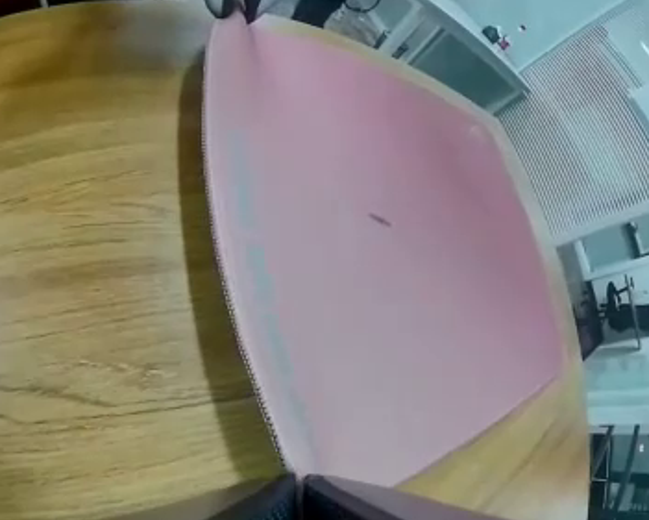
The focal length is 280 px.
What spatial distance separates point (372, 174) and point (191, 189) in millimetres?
153

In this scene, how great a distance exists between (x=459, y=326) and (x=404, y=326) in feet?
0.237

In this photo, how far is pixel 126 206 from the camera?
0.154 meters

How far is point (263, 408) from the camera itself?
0.464 feet

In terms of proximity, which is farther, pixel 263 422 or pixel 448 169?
pixel 448 169

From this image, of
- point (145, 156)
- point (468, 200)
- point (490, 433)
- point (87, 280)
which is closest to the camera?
point (87, 280)

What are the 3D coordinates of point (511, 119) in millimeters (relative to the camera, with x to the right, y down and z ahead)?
(1313, -1061, 1829)

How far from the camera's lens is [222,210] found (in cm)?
17.6

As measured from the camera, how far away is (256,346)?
15.2 centimetres

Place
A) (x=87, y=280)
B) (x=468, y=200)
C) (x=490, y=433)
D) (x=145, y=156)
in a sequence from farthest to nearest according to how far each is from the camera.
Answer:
(x=468, y=200), (x=490, y=433), (x=145, y=156), (x=87, y=280)

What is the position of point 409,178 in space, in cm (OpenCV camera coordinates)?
(8.4, -8.3, 28.3)

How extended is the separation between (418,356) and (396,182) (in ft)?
0.525

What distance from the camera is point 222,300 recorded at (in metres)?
0.157

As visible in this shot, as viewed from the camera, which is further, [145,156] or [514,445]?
[514,445]

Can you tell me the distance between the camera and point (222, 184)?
0.599ft

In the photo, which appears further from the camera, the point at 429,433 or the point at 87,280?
the point at 429,433

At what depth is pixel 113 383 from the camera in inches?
4.37

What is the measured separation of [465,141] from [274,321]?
0.393 m

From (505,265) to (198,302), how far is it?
0.350m

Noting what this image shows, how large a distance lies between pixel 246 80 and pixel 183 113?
2.10 inches

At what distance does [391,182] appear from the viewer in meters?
0.266

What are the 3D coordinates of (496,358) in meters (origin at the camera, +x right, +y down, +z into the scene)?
(0.184, 0.093, 0.260)

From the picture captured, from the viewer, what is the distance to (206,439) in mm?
120
